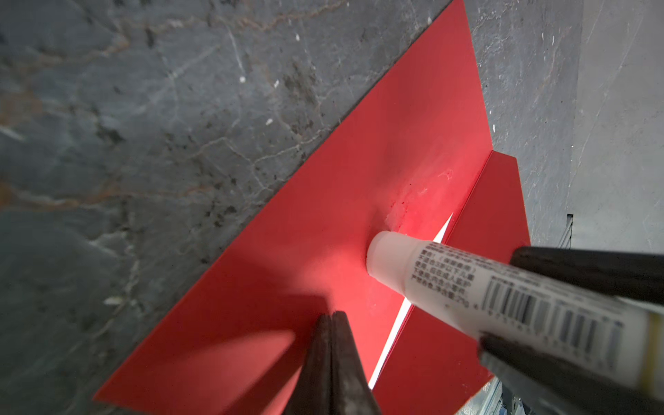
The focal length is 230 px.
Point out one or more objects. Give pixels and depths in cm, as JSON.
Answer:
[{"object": "envelope", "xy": [323, 215], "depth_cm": 9.2}, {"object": "white glue stick", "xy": [449, 277], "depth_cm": 7.9}]

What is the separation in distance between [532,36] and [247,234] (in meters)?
0.316

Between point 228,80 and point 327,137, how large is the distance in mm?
38

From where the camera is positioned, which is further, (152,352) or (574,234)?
(574,234)

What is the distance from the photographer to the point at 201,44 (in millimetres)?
62

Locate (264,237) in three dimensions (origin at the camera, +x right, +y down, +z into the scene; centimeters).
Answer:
(-2.3, 1.3, 7.8)

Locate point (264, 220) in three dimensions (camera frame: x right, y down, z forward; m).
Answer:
(-0.023, 0.007, 0.077)

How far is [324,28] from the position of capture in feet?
0.278

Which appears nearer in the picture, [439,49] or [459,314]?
[459,314]

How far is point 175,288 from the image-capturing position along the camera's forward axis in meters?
0.064

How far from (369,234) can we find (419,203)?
0.138ft

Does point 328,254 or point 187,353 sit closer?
point 187,353

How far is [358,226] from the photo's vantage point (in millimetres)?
103

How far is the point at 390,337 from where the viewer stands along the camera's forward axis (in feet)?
0.414

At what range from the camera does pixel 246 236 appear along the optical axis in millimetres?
75

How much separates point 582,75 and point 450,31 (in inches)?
19.66

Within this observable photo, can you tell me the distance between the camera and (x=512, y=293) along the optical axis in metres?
0.066

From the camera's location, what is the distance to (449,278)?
78 mm
